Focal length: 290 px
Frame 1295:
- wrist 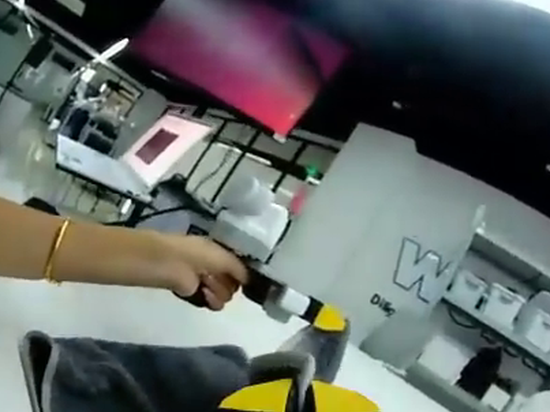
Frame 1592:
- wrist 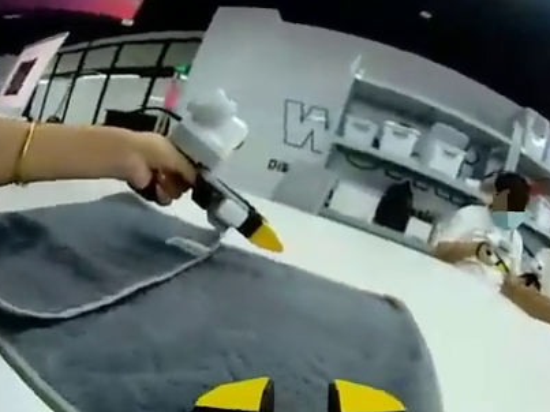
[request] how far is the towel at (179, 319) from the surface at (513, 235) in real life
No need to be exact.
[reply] The towel at (179, 319) lies at a distance from the surface at (513, 235) of about 62 inches.
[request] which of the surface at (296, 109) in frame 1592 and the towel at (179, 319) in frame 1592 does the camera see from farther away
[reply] When the surface at (296, 109) in frame 1592 and the towel at (179, 319) in frame 1592 are compared by camera distance, the farther is the surface at (296, 109) in frame 1592.
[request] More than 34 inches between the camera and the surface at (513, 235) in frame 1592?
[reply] Yes
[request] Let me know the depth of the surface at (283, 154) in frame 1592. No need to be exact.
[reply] Relative to the camera, the surface at (283, 154) in frame 1592 sits at a depth of 115 inches.
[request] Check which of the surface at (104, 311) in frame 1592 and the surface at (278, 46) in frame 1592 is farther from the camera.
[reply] From the camera's viewpoint, the farther of the surface at (104, 311) in frame 1592 and the surface at (278, 46) in frame 1592 is the surface at (278, 46) in frame 1592.
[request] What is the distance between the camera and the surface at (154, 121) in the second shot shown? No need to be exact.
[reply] The surface at (154, 121) in the second shot shown lies at roughly 126 inches from the camera.
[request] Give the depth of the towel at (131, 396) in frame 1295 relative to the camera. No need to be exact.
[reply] Measured from the camera, the towel at (131, 396) in frame 1295 is 8 inches away.
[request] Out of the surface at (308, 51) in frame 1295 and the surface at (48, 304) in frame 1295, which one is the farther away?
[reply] For the surface at (308, 51) in frame 1295 versus the surface at (48, 304) in frame 1295, the deeper object is the surface at (308, 51) in frame 1295.
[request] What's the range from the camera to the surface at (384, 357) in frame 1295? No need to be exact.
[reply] The surface at (384, 357) in frame 1295 appears at a camera distance of 63 inches.
